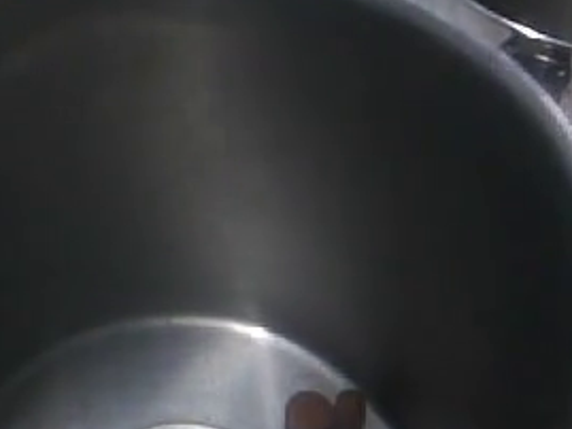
**Question:** What depth would a depth sensor at the camera report for the spot at pixel x=147, y=94 in meters?
**Answer:** 0.118 metres

**Question:** what is distance of the spot at pixel x=113, y=88 to the camera
Use meters.
**Answer:** 0.117 metres

**Question:** How far is the spot at pixel x=558, y=272 from me, looking through this camera in meters?
**Answer:** 0.098 metres

**Question:** Tell me the distance from the viewpoint to the spot at pixel x=560, y=158. Use meters.
**Answer:** 0.096 metres

**Question:** Is distance camera to the spot at pixel x=77, y=47 smaller than 0.06 metres? (yes/no)
**Answer:** No

